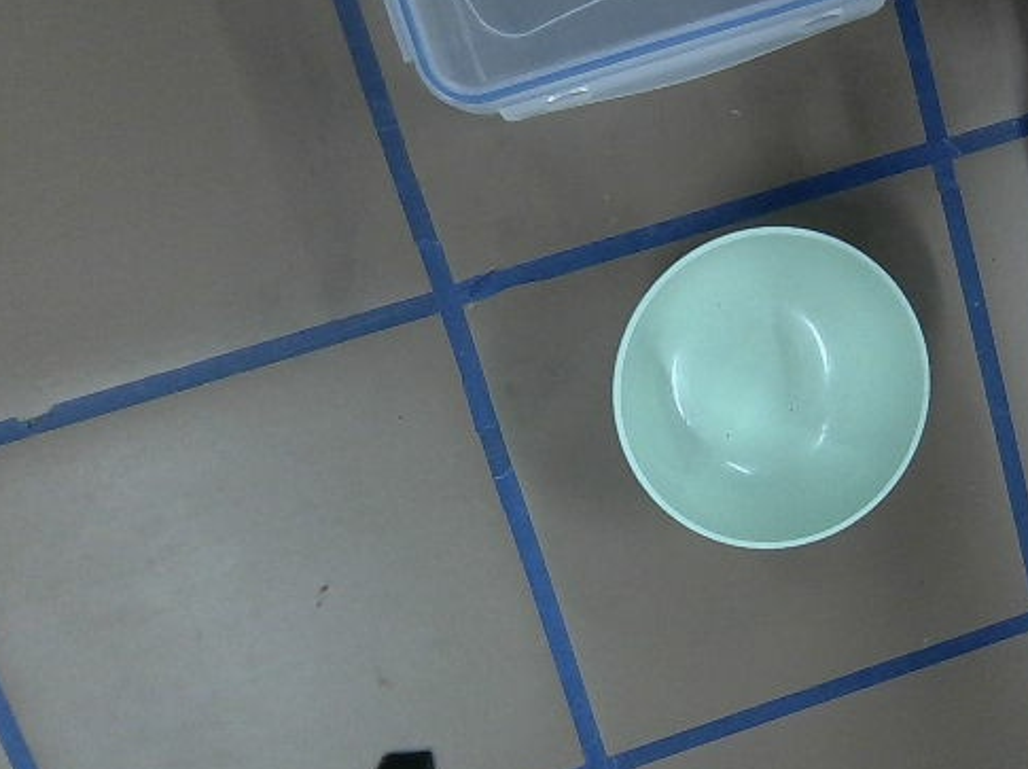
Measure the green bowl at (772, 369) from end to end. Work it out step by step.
Real size ≈ 13.5 cm
Opposite edges: (771, 227), (771, 547)
Size in the image = 547 - 227 = 320 px
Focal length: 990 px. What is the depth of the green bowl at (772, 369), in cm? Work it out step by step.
Depth = focal length · real size / size in the image = 990 · 13.5 / 320 = 41.8 cm
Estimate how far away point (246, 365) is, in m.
0.43
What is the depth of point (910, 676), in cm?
49.8
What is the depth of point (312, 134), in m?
0.42
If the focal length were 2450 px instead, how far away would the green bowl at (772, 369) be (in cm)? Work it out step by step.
Depth = focal length · real size / size in the image = 2450 · 13.5 / 320 = 103.4 cm
